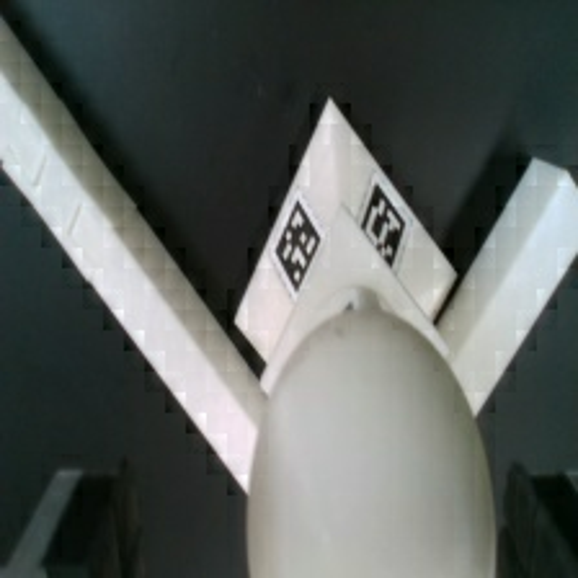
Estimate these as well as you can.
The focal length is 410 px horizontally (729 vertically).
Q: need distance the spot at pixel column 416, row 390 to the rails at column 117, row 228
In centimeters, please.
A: 16.7
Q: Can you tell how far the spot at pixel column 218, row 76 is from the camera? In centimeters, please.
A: 21.2
